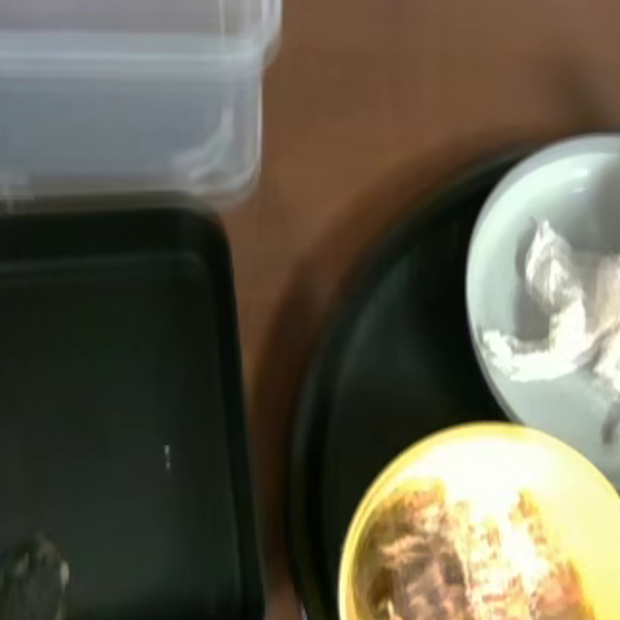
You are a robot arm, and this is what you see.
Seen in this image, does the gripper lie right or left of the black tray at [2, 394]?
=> right
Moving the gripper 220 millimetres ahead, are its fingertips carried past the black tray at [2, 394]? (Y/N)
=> Y
